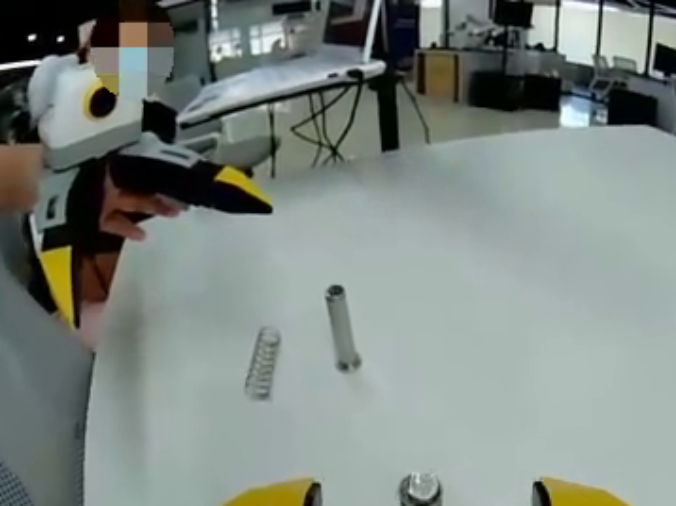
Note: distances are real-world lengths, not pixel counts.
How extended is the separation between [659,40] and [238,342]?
6.011 metres

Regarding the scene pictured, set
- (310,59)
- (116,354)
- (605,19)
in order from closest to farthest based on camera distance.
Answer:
(116,354) → (310,59) → (605,19)

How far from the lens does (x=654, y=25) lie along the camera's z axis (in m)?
3.450

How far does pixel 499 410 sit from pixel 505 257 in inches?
6.67

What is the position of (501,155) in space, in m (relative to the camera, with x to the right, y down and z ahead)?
(0.253, -0.163, 0.591)

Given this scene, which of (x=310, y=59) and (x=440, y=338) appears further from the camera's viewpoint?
(x=310, y=59)

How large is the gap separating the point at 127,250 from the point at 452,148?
1.691ft

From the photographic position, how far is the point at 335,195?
50.5 cm

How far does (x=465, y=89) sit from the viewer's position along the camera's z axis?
14.521 feet

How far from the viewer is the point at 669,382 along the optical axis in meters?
0.182

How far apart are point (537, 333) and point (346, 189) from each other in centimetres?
32.7

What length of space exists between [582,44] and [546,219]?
5.877 m

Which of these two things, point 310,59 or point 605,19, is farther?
point 605,19

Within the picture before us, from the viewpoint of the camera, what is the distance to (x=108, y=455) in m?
0.206

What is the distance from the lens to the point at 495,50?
169.57 inches

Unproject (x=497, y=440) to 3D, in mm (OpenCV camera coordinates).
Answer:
(82, 98, 181)

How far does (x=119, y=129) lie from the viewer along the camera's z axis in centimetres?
23.3

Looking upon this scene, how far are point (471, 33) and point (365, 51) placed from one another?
5.160 m

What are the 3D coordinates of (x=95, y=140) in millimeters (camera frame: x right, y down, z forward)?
(-160, -78, 220)

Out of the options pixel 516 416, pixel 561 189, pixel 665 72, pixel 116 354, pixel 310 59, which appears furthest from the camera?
pixel 665 72

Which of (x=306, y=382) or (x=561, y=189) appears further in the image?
(x=561, y=189)

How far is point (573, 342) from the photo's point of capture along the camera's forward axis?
0.231 metres

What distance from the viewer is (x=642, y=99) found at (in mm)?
3230
